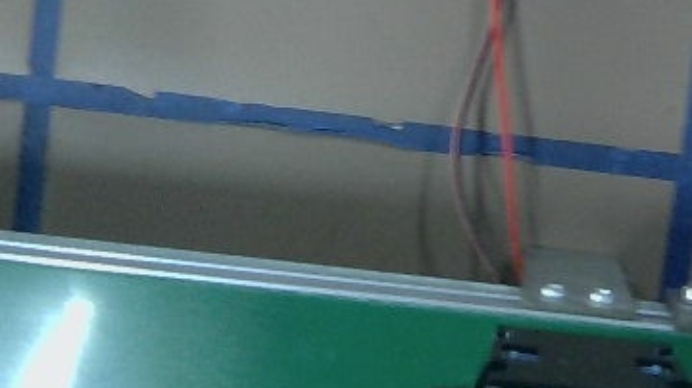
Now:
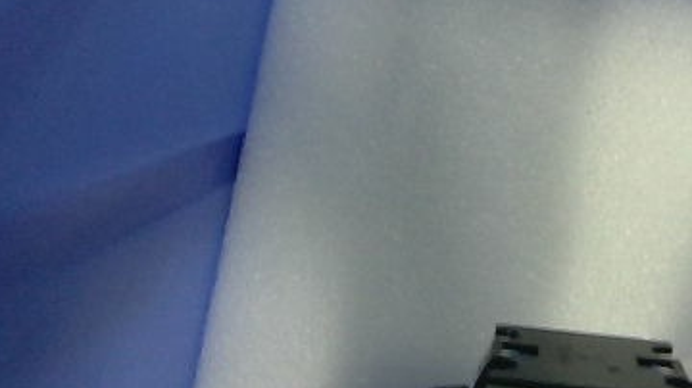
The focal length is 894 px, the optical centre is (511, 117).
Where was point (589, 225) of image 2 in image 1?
out of view
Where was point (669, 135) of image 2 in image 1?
out of view
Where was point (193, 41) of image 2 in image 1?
out of view
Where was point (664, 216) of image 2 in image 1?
out of view
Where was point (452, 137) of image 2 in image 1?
out of view
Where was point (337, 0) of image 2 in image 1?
out of view
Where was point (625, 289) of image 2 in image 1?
out of view
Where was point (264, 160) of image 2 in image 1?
out of view
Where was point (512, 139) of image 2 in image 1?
out of view
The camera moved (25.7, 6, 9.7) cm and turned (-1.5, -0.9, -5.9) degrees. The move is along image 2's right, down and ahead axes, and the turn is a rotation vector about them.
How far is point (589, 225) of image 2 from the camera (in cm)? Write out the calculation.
Match in image 1: out of view, so can't triangulate
Depth by eye ~ 19.6 cm
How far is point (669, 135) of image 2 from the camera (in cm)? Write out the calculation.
Match in image 1: out of view, so can't triangulate
Depth by eye ~ 19.3 cm
